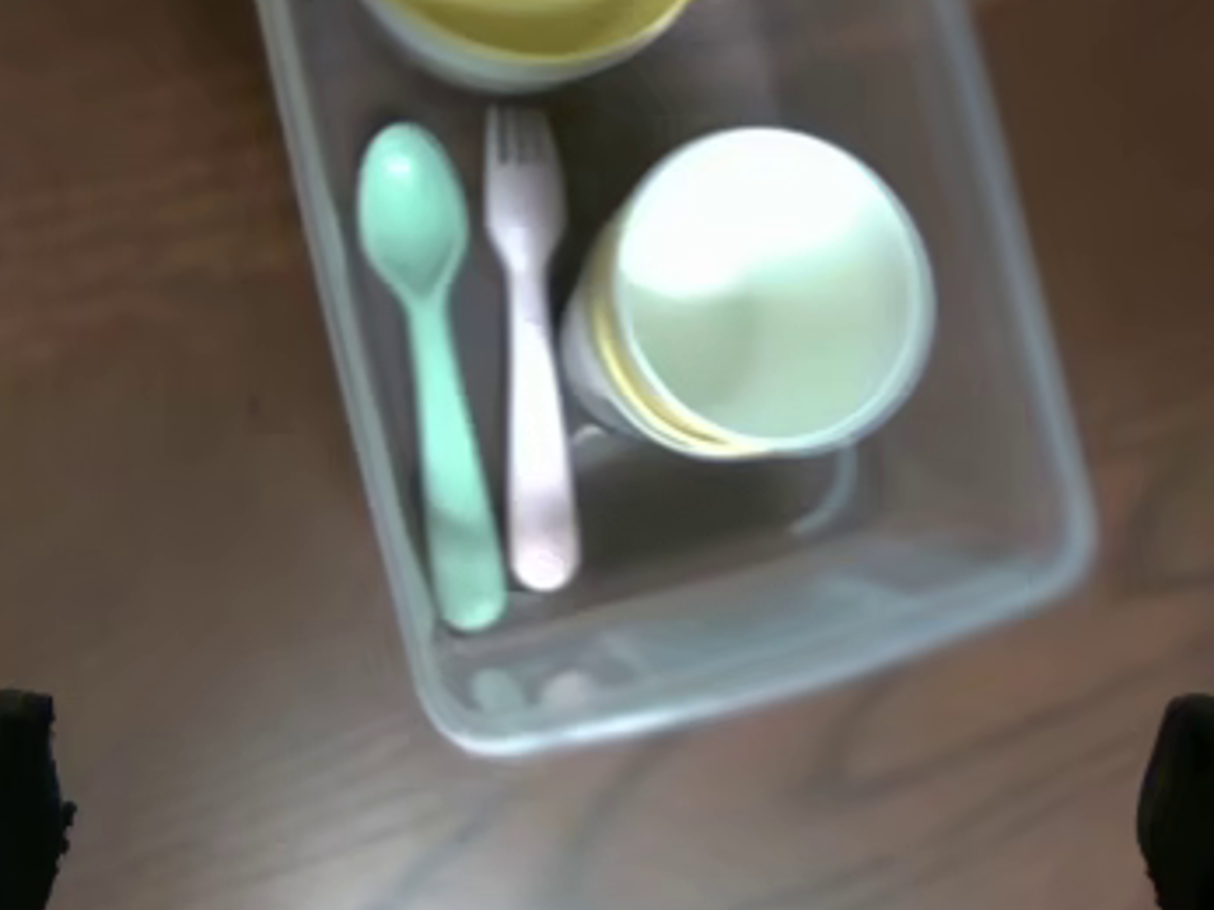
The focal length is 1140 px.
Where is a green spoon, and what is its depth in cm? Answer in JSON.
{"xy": [411, 183], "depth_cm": 36.2}
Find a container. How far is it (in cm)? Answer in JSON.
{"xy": [792, 568], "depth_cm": 38.9}
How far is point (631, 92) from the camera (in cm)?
39.8
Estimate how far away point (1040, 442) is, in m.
0.307
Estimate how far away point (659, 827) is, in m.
0.372
